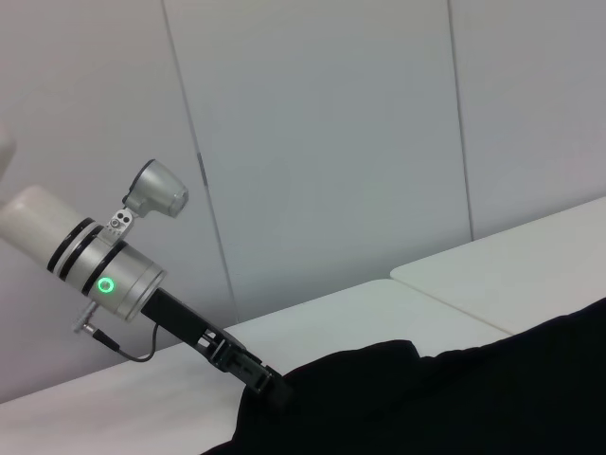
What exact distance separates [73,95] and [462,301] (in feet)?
1.694

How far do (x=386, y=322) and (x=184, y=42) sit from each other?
0.413 m

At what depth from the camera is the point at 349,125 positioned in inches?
31.21

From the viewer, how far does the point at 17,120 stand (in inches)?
25.97

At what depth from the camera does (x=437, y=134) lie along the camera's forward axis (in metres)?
0.842

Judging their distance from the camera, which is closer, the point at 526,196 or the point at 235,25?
the point at 235,25

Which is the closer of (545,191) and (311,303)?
(311,303)

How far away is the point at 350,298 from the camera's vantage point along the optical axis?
759 mm

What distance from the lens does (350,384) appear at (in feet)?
1.785

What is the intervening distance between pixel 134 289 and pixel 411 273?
0.449 meters

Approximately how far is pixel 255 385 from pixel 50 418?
0.808 feet

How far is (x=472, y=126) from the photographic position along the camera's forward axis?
858 millimetres

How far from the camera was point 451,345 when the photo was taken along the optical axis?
23.23 inches

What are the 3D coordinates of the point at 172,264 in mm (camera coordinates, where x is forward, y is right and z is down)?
(757, -179, 46)

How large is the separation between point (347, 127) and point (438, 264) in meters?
0.232

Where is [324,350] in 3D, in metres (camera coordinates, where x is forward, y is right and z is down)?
(0.631, 0.017, 0.132)

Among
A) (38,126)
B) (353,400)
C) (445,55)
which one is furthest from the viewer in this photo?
(445,55)

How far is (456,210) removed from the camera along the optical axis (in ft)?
2.903

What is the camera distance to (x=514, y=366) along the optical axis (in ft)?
1.700

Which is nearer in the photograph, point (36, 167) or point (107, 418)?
point (107, 418)

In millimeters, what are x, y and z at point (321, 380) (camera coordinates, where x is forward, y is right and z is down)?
(562, 13, 147)

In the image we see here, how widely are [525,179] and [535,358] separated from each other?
456mm

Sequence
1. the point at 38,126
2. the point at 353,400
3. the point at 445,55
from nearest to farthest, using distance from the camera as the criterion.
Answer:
the point at 353,400 < the point at 38,126 < the point at 445,55
